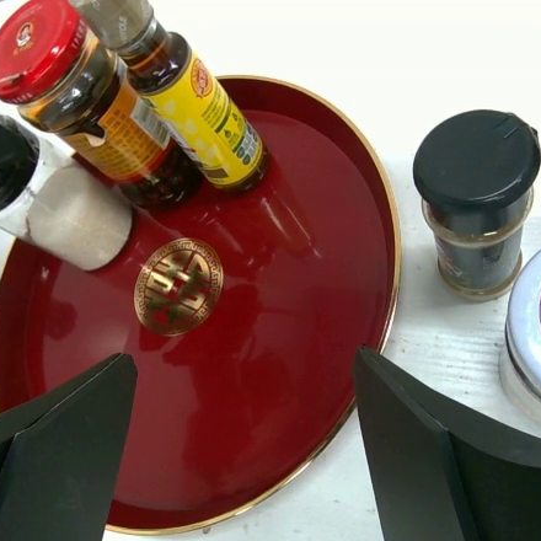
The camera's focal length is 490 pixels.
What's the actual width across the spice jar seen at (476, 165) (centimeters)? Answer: It measures about 4.2 centimeters.
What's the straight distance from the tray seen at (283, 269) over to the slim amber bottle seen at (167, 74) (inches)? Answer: approx 5.0 inches
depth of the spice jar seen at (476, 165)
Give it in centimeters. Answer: It's 16.3 centimeters away.
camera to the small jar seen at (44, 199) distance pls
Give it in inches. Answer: 11.6 inches, roughly.
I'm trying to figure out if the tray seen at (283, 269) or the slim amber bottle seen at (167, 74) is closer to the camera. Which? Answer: That's the slim amber bottle.
